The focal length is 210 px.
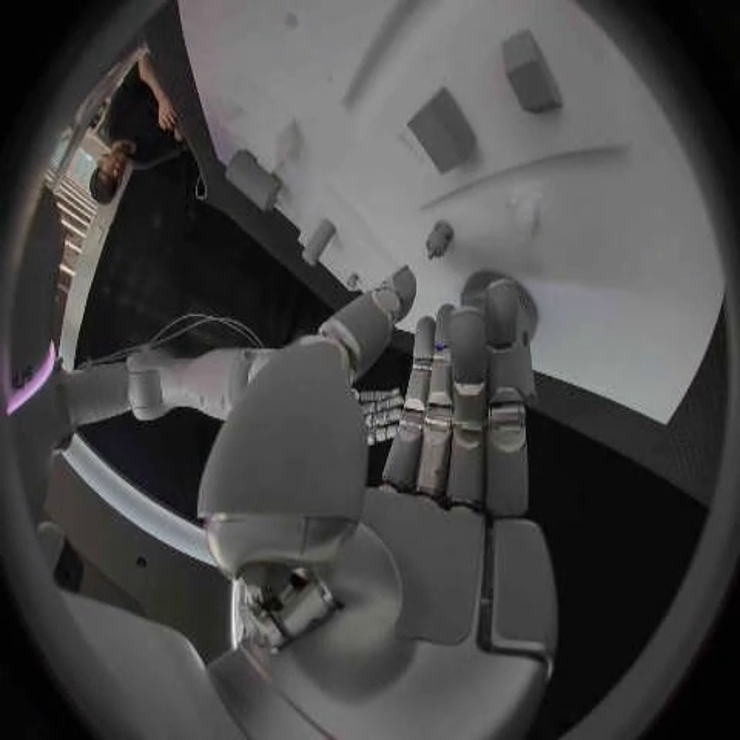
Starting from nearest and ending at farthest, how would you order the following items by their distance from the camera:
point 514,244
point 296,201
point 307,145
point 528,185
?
point 528,185 → point 514,244 → point 307,145 → point 296,201

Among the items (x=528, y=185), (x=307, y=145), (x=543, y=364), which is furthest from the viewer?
(x=543, y=364)

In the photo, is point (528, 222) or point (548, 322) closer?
point (528, 222)

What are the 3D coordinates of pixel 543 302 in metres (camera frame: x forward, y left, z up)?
(0.105, -0.110, 0.034)

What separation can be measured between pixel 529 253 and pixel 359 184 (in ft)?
0.381

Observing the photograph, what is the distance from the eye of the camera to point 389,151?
0.090 metres

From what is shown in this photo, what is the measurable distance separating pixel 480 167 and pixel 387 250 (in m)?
0.116

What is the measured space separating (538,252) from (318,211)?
0.179 metres

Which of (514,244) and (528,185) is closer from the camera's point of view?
(528,185)

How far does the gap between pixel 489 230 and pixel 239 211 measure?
0.516 m

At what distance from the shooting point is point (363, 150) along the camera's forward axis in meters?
0.099

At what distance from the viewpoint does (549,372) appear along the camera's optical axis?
15.3 centimetres

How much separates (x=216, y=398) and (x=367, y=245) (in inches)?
13.84

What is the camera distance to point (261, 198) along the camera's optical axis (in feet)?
0.562

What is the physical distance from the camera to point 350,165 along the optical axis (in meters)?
0.115

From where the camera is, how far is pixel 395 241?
0.160m

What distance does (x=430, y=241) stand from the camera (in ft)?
0.384

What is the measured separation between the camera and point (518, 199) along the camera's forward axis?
0.228 feet

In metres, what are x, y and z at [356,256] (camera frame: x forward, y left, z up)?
(0.209, 0.017, 0.096)

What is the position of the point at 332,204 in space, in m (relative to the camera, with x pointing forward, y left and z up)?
(0.155, 0.035, 0.113)

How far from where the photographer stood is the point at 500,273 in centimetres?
11.6

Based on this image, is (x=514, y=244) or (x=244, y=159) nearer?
(x=514, y=244)

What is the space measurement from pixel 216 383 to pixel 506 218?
0.443m
